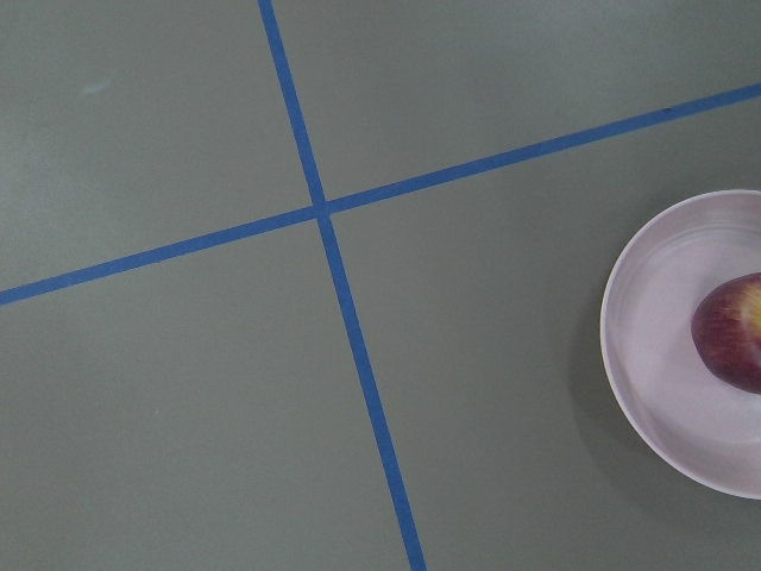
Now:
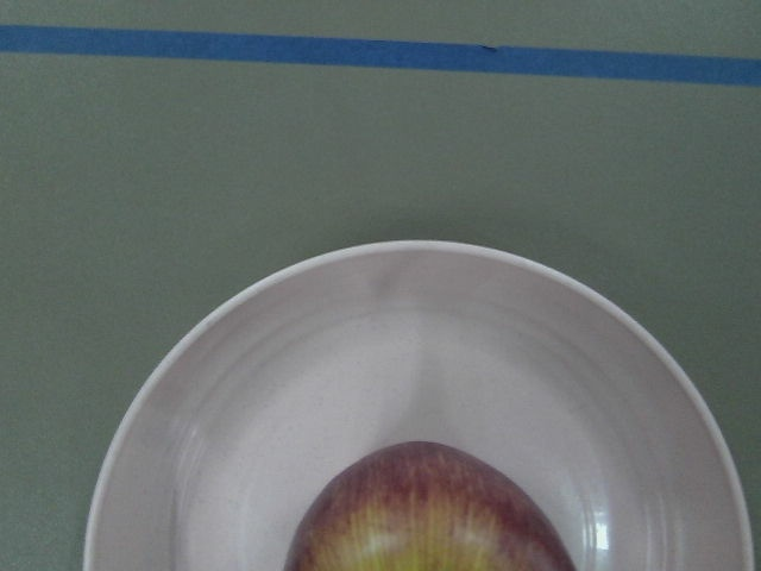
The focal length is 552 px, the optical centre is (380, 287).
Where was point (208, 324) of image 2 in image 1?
[620, 261]
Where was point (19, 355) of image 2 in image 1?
[509, 319]
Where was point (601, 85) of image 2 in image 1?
[724, 109]
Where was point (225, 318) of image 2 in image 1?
[624, 257]
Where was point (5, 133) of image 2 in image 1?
[462, 219]
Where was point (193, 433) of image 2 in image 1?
[616, 322]
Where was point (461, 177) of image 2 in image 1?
[681, 170]
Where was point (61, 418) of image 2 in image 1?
[541, 342]
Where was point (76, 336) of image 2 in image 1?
[533, 301]
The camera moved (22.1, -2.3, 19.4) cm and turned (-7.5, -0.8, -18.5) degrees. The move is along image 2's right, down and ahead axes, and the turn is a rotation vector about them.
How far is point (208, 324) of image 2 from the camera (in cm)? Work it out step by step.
Same point in image 1: (620, 261)
Lens distortion: small
With the camera's turn undone = (620, 261) rotated by (7.5, 0.8, 18.5) degrees = (638, 269)
Shift in x = 638 - 208 = 430 px
Pixels from centre = 638 - 380 = 258 px
Depth = (focal length × move right - pixels from centre × move ahead) / shift = (552 × 22.1 - 258 × 19.4) / 430 = (12199.2 - 5005.2) / 430 = 7194 / 430 = 16.7 cm
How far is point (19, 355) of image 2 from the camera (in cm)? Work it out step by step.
Same point in image 1: (509, 319)
Lens distortion: small
With the camera's turn undone = (509, 319) rotated by (7.5, 0.8, 18.5) degrees = (511, 288)
Shift in x = 511 - 19 = 492 px
Pixels from centre = 511 - 380 = 131 px
Depth = (focal length × move right - pixels from centre × move ahead) / shift = (552 × 22.1 - 131 × 19.4) / 492 = (12199.2 - 2541.4) / 492 = 9657.8 / 492 = 19.6 cm
